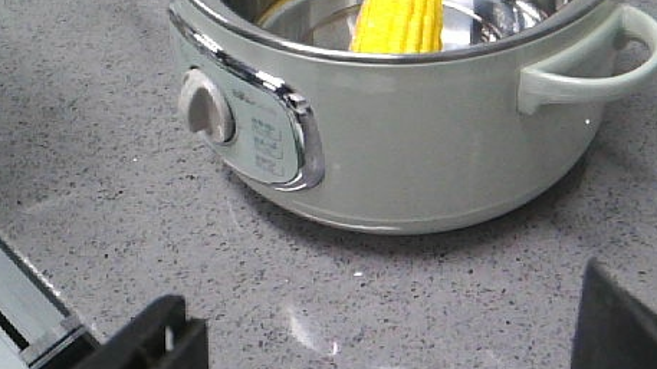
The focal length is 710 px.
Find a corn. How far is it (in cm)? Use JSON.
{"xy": [400, 17], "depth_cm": 38.9}
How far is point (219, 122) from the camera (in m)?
0.35
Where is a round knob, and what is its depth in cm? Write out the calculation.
Pixel: (201, 106)
Edge pixels: (186, 73), (221, 143)
Size in pixels = √((221 - 186)² + (143 - 73)²) = 78 px
Actual size ≈ 3.8 cm
Distance from the camera = focal length · actual size / size in pixels = 710 · 3.8 / 78 = 34.6 cm
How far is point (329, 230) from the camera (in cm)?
40.4
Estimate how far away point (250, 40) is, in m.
0.31
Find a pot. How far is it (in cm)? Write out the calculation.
Pixel: (432, 142)
Edge pixels: (177, 57), (630, 6)
Size in pixels = √((630 - 177)² + (57 - 6)²) = 456 px
Actual size ≈ 22.4 cm
Distance from the camera = focal length · actual size / size in pixels = 710 · 22.4 / 456 = 34.9 cm
